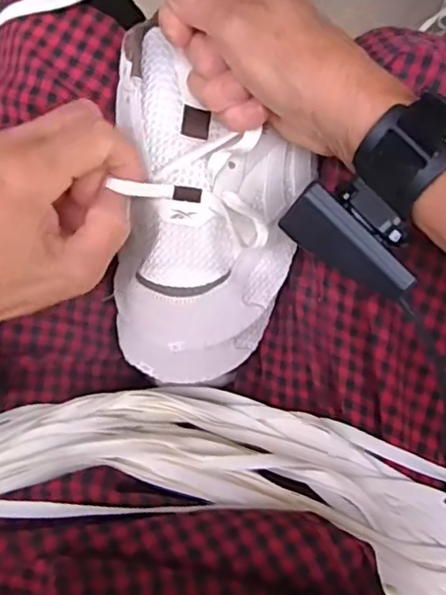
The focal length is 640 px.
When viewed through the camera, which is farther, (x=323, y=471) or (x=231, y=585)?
(x=323, y=471)

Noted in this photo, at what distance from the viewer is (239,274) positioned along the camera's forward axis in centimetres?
36.9

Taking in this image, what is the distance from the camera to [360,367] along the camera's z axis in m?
0.363

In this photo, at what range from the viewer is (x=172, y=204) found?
358mm

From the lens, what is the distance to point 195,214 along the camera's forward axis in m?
0.358

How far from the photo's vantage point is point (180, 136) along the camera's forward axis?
0.358 meters

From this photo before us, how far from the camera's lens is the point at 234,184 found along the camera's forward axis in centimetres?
35.8

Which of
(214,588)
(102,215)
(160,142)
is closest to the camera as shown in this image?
(214,588)

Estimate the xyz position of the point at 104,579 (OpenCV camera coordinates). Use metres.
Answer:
(-0.051, 0.121, 0.269)

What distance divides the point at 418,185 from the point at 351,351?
0.399 feet

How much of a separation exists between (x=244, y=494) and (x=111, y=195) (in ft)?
0.558

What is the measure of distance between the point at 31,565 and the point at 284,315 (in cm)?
20.4

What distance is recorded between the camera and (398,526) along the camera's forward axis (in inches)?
13.54

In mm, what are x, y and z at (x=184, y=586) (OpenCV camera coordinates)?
(-17, 128, 276)

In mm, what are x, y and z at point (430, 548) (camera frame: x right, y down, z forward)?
(117, 142, 350)

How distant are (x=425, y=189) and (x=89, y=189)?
16.9cm

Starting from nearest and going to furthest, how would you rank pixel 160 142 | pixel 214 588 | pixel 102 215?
pixel 214 588, pixel 102 215, pixel 160 142

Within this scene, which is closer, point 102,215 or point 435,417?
point 102,215

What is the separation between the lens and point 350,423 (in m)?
0.356

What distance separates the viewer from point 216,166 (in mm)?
354

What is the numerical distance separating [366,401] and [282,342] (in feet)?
0.220

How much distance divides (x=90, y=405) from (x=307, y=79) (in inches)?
8.36
